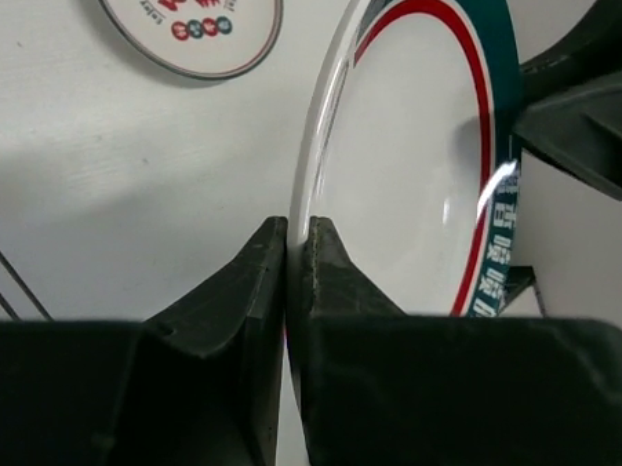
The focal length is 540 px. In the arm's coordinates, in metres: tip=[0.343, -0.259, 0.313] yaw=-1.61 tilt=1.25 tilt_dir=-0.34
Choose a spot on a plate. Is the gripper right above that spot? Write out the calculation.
Plate: at (422, 135)
Spot straight below the gripper: (20, 277)
Offset right in the image ≈ 0.089 m
Offset up in the image ≈ 0.052 m
Image right, in the arm's axes = (cos(yaw), sin(yaw)) = (cos(-1.61), sin(-1.61)) = (-0.039, -0.999)
Image up, in the arm's axes = (-sin(yaw), cos(yaw)) = (0.999, -0.039)
Move = offset right × image right + offset up × image up = 0.089 × (-0.039, -0.999) + 0.052 × (0.999, -0.039) = (0.048, -0.091) m
Target = tip + move = (0.343, -0.259) + (0.048, -0.091) = (0.391, -0.350) m
Distance to move = √(0.048² + (-0.091)²) = 0.103 m
Lined up (within 0.02 m)? 0.103 ≥ 0.02, so no
